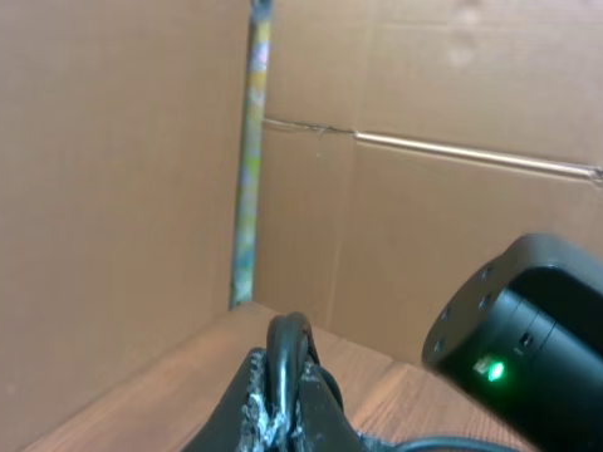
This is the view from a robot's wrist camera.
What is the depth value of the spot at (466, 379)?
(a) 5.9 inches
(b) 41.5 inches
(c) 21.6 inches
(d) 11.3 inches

(a) 5.9 inches

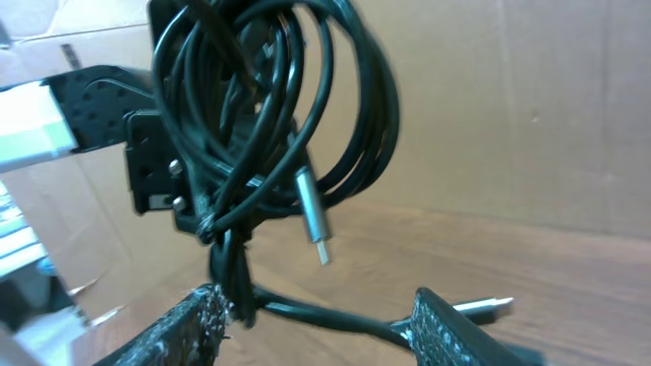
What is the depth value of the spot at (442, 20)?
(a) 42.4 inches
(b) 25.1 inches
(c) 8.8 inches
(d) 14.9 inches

(b) 25.1 inches

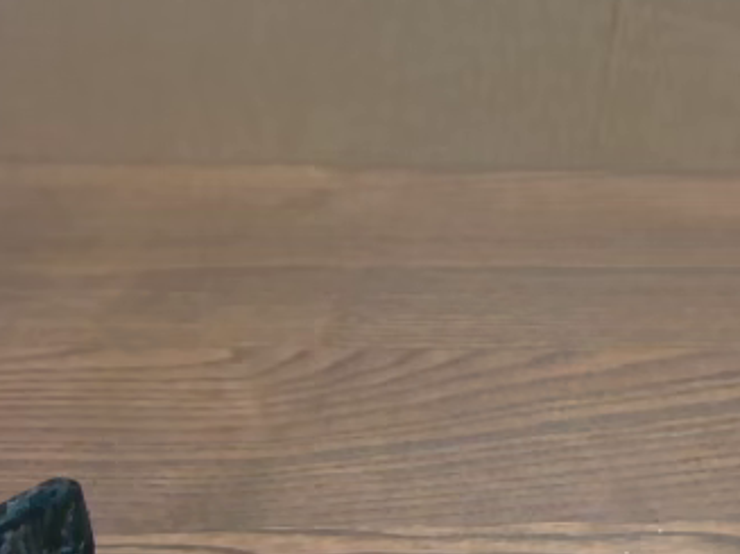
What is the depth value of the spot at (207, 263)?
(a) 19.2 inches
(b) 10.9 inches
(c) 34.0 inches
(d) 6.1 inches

(a) 19.2 inches

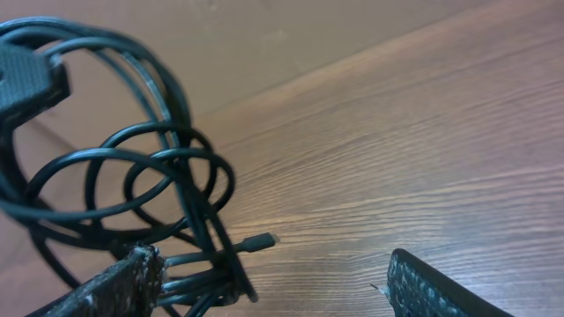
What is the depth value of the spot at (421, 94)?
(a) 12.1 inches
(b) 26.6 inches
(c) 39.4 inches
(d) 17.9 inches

(d) 17.9 inches

